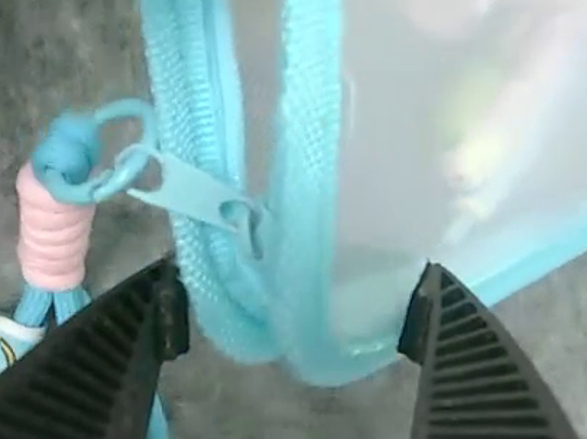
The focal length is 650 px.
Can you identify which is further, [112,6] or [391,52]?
[391,52]

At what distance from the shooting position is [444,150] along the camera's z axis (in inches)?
7.66

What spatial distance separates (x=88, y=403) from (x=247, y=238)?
4.8 cm

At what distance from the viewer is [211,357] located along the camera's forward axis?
0.180 meters

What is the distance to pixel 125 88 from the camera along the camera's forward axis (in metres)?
0.165

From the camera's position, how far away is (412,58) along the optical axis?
0.189 m

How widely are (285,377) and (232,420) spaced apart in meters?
0.019

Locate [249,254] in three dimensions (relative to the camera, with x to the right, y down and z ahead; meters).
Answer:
(-0.009, 0.007, 0.130)

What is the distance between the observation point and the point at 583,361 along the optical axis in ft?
0.812

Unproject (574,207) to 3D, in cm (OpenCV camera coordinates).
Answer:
(9.5, -0.5, 23.5)

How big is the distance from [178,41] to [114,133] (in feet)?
0.162

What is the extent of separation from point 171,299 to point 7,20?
8.5 centimetres

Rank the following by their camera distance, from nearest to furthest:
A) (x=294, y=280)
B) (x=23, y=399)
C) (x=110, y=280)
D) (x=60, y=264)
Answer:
(x=23, y=399) < (x=294, y=280) < (x=60, y=264) < (x=110, y=280)

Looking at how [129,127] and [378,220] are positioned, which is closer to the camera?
[129,127]

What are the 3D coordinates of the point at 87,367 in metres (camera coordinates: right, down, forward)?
(-0.031, 0.022, 0.097)

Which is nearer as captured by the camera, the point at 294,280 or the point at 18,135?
the point at 294,280

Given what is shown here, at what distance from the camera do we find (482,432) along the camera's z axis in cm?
9.1

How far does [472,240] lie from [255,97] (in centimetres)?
7.7

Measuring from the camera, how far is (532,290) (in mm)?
237

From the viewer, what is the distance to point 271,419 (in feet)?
0.622

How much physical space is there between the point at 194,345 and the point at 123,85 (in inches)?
2.82

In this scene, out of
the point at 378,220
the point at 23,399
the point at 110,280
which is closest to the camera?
the point at 23,399

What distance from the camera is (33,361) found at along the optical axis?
94 millimetres
